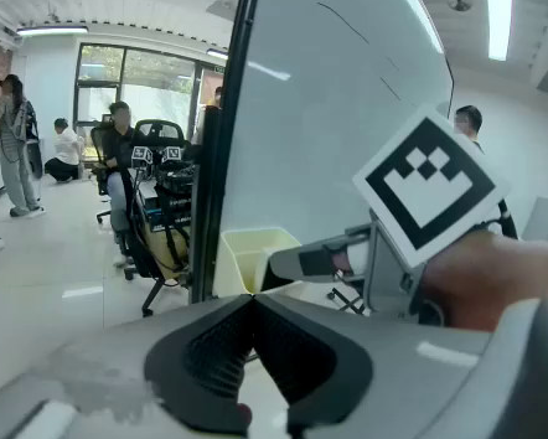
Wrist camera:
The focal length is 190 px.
What depth does the camera see the spot at pixel <280, 270> at?
[1] 8 centimeters
[2] 16 centimeters
[3] 31 centimeters
[4] 4 centimeters
Answer:
[2]
Estimate the camera's range to the spot at pixel <342, 179>.
[1] 64 centimeters
[2] 38 centimeters
Answer:
[2]
closer to camera: the spot at pixel <318, 199> or the spot at pixel <309, 98>?
[1] the spot at pixel <318, 199>
[2] the spot at pixel <309, 98>
Answer:
[2]
How far are the spot at pixel <334, 172> and the spot at pixel <342, 179> from each other? Measure in centimetres.
Answer:
4 centimeters
Which would the camera see as farther away: the spot at pixel <115, 268> or the spot at pixel <334, 172>?
[1] the spot at pixel <334, 172>
[2] the spot at pixel <115, 268>
Answer:
[2]
What is the distance between the camera and the spot at pixel <148, 264>?
[1] 82 centimeters
[2] 47 centimeters
Answer:
[1]
